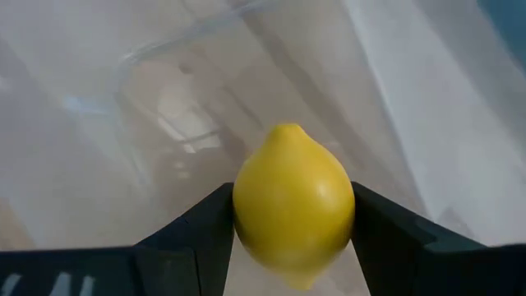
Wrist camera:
What gripper opening do I need for the yellow lemon at [293, 201]? Use a full sentence. Answer: Side to side, the width of the yellow lemon at [293, 201] is about 1.7 inches.
How much distance separates the camera from the yellow lemon at [293, 201]? Use a full sentence. Answer: The image puts the yellow lemon at [293, 201] at a depth of 3.1 inches.
depth from camera for the tupperware at [164, 49]
Use a full sentence. Answer: The depth of the tupperware at [164, 49] is 4.8 inches.
